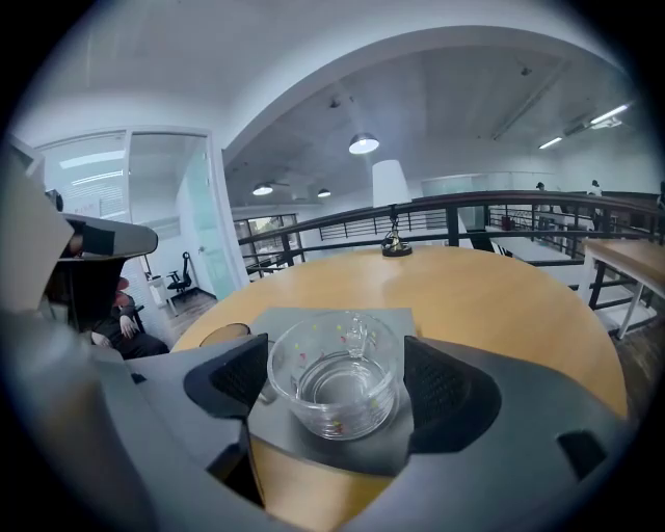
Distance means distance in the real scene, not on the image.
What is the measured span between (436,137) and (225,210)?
19.464 ft

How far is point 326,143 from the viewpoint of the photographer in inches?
142.76

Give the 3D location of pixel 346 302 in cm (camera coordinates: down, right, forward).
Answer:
(8.8, 3.1, 34.2)

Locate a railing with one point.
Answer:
[499, 209]

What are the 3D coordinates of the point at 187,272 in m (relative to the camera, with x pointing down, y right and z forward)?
(0.230, -3.469, 2.971)

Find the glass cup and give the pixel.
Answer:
(335,388)

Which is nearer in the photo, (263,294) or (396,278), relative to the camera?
(396,278)

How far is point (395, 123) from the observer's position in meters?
2.974

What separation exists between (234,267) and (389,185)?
171.2 cm

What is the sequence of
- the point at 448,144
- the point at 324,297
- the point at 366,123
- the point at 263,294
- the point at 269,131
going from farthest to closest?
the point at 448,144 > the point at 366,123 > the point at 269,131 > the point at 263,294 > the point at 324,297

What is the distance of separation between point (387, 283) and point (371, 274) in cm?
8.6

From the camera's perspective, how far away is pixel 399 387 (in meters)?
0.100

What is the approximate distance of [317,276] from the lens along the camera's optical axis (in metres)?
0.553

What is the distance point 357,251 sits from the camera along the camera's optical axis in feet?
2.679

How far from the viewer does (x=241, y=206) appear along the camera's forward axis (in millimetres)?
4022

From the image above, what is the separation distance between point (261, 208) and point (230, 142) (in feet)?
11.806

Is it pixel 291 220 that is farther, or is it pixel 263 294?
pixel 291 220

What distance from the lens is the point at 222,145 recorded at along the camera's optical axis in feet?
4.513

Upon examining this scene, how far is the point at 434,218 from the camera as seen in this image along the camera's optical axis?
15.946 feet
